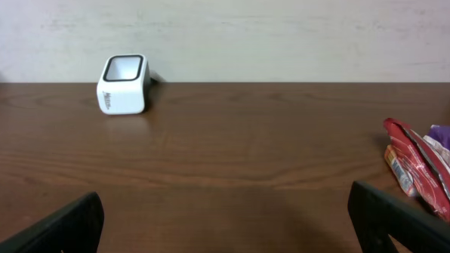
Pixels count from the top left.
Compared with the jaws, the purple packet at (446,134) is off to the right.
Along the gripper's pointing direction, the purple packet at (446,134) lies ahead of the fingertips by 8.6 inches.
